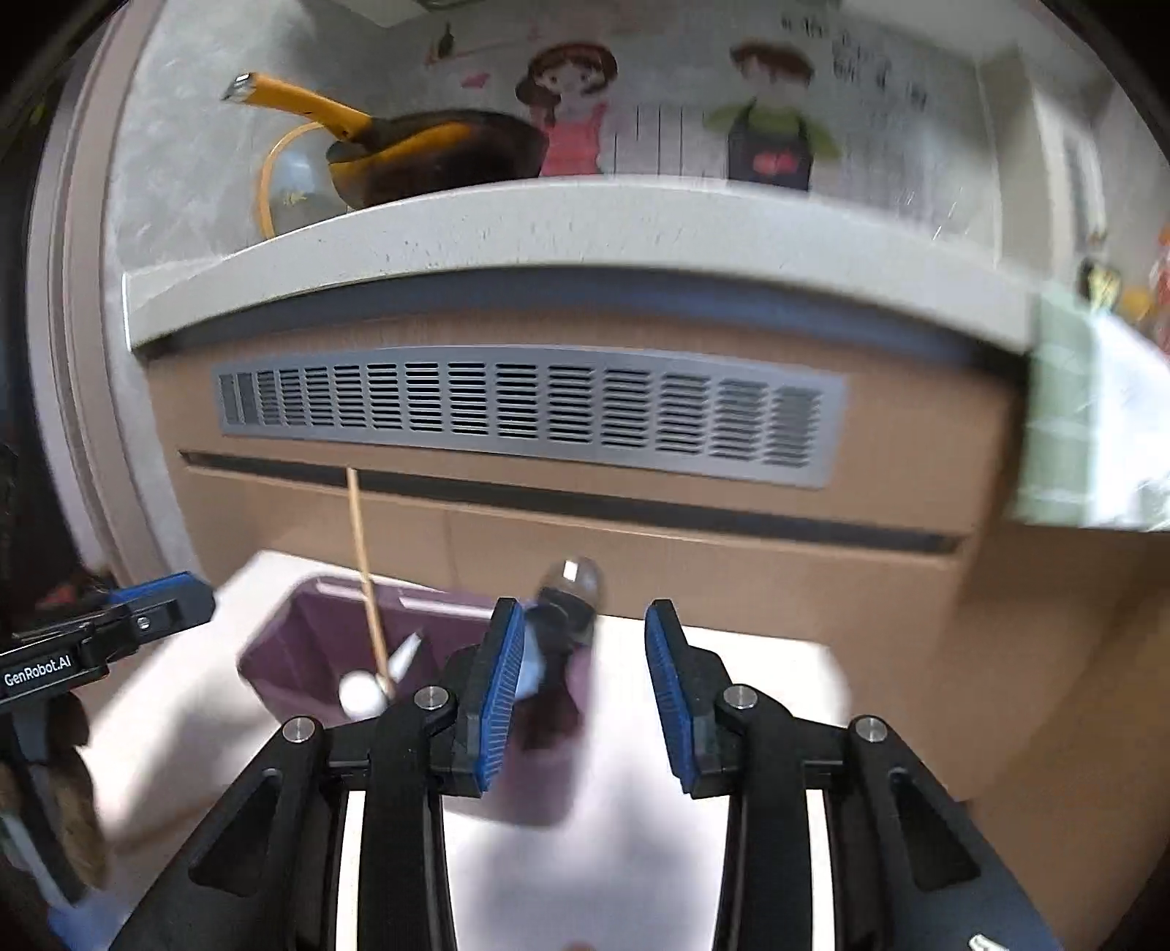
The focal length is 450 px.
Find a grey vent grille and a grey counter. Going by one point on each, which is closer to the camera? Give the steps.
Grey vent grille: pixel (527, 410), depth ≈ 30.4 cm
Grey counter: pixel (571, 234), depth ≈ 22.6 cm
Depths: 22.6 < 30.4
Closer: grey counter
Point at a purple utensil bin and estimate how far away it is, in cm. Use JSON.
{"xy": [322, 644], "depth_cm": 24.4}
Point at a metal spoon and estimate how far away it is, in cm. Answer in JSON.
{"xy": [567, 607], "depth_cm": 20.1}
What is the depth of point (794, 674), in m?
0.31
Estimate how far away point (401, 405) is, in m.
0.32
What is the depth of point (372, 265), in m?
0.25
